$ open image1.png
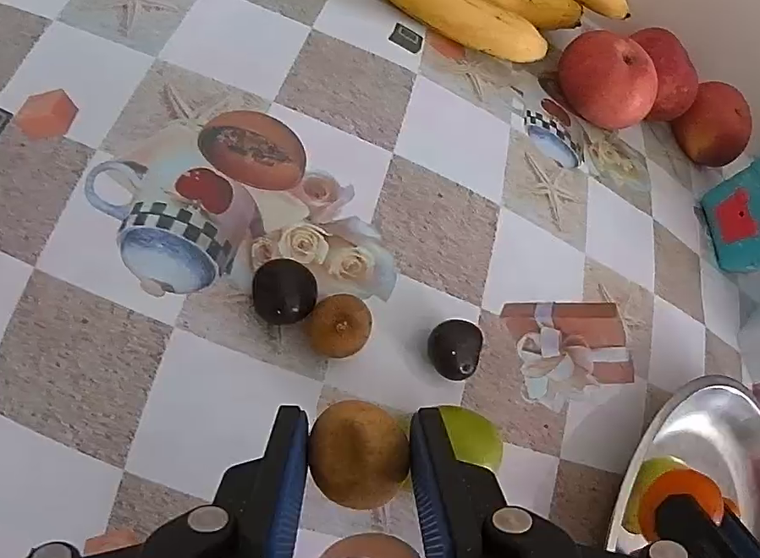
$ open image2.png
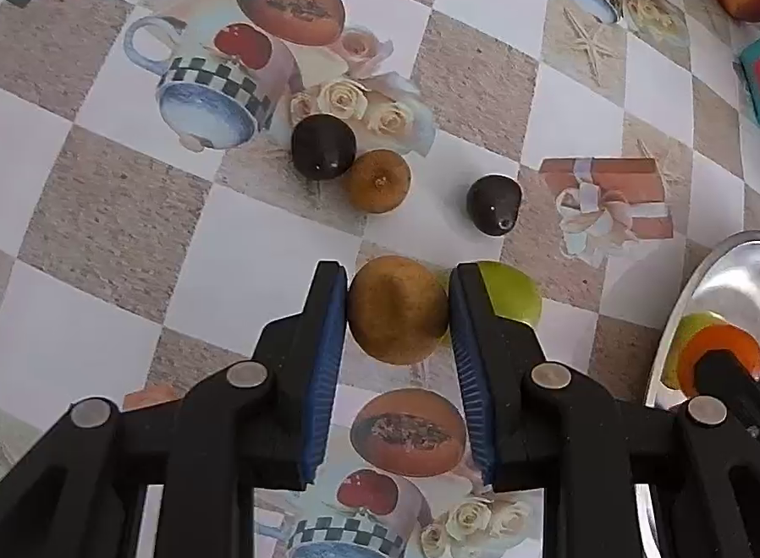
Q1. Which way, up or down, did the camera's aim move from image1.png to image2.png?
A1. Down.

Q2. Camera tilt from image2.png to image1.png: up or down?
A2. Up.

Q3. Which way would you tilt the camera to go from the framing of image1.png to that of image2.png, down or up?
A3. Down.

